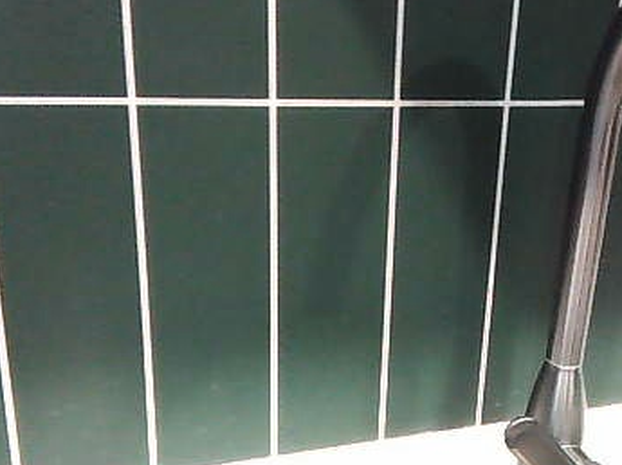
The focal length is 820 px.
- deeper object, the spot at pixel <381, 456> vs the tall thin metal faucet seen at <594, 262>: the spot at pixel <381, 456>
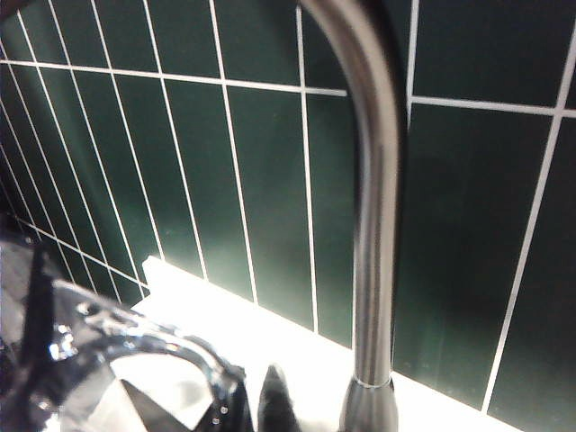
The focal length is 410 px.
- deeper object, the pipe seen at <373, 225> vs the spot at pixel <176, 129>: the spot at pixel <176, 129>
